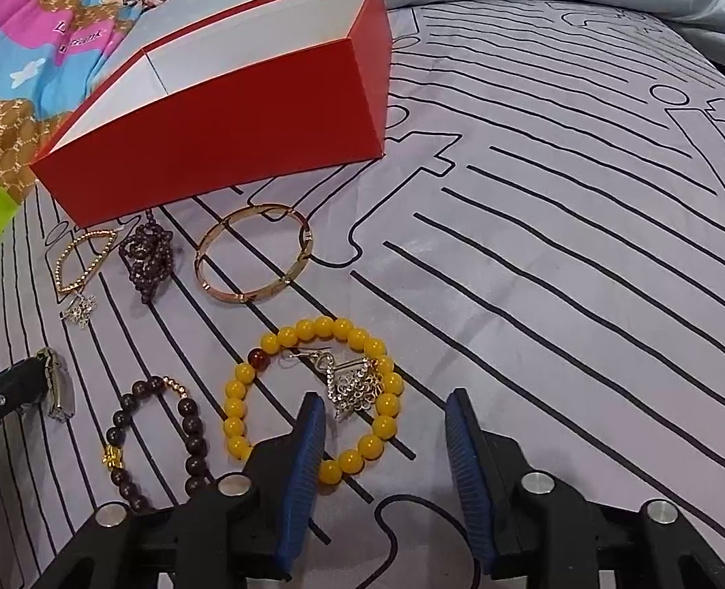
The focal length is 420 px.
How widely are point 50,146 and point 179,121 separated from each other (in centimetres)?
13.5

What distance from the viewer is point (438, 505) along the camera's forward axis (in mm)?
110

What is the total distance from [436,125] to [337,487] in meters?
0.179

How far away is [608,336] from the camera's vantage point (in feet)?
0.401

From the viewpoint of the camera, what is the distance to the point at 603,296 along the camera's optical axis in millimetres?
130

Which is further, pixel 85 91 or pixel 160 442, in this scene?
pixel 85 91

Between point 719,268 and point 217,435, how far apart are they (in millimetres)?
201

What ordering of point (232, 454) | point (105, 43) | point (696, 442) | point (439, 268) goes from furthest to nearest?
point (105, 43), point (439, 268), point (232, 454), point (696, 442)

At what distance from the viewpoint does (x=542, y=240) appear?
15.1 centimetres

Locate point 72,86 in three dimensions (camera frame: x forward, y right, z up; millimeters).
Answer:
(429, -404, 285)

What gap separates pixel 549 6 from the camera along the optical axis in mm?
292

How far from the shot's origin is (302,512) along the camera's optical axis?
78 mm

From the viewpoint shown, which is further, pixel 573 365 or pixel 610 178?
pixel 610 178

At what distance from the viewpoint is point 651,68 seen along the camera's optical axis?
203 millimetres

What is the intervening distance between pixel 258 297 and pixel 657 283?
0.513ft

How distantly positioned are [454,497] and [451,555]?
1.8 centimetres

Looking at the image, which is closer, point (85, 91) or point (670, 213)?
point (670, 213)

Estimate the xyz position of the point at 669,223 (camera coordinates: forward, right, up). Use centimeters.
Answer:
(13.7, 12.4, 3.0)

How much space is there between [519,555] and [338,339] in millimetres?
101

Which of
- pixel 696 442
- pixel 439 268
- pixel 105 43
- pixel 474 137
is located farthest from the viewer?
pixel 105 43

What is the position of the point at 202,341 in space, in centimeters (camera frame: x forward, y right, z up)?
(16.8, -6.7, -2.0)

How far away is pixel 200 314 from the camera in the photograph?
17.7 centimetres

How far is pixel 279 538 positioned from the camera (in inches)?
2.52
